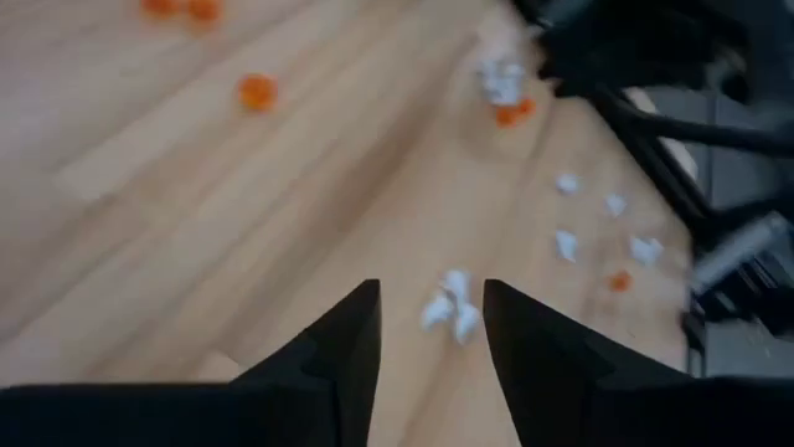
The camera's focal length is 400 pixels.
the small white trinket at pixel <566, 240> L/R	Right
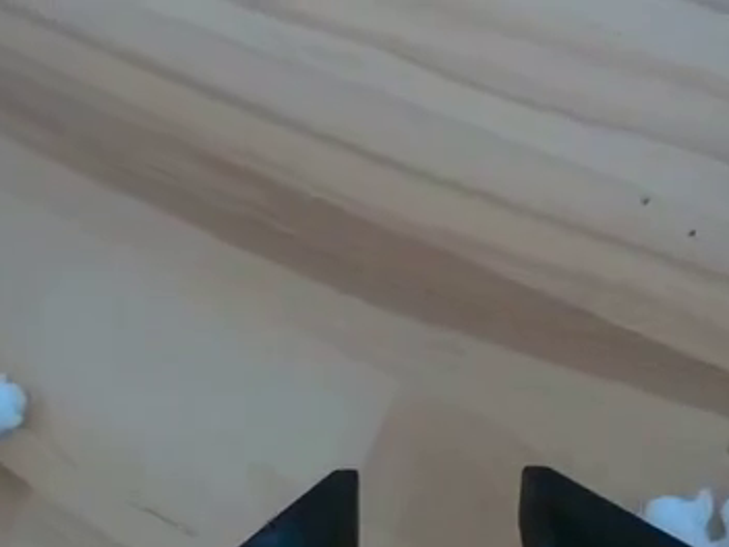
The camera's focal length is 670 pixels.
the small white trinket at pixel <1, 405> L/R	Left
